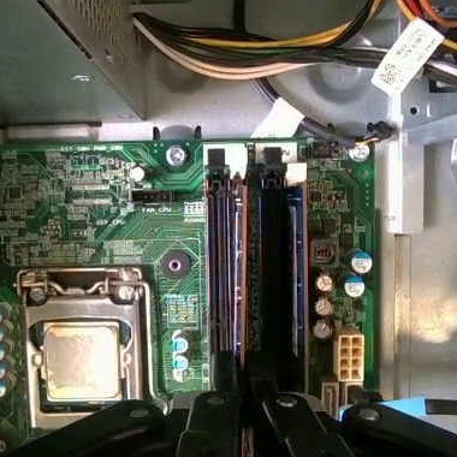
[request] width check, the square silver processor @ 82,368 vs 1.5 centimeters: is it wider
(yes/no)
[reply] Yes.
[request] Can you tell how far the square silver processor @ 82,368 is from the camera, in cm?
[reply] Maybe 19.0 centimeters.
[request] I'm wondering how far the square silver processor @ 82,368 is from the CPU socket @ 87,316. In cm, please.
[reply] roughly 2.1 centimeters
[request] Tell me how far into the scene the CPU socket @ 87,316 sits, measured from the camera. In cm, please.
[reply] Around 18.9 centimeters.
